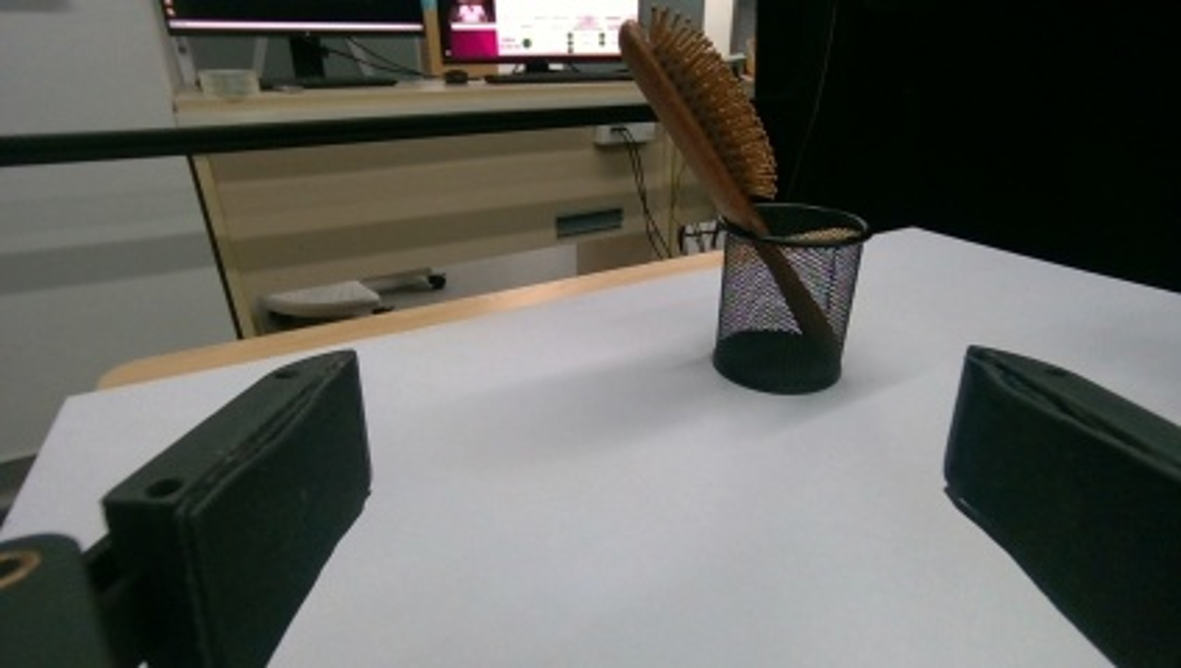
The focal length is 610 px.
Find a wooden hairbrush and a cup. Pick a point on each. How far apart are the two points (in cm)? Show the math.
Wooden hairbrush: pixel (694, 93), depth ≈ 31.1 cm
Cup: pixel (789, 271), depth ≈ 33.8 cm
Difference across the image ≈ 10.6 cm
Depth difference = 33.8 − 31.1 = 2.7 cm
Distance = √(difference across the image² + depth difference²) = √(10.6² + 2.7²) = 10.9 cm
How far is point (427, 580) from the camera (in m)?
0.24
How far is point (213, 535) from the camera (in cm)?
5.8
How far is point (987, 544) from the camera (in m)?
0.26
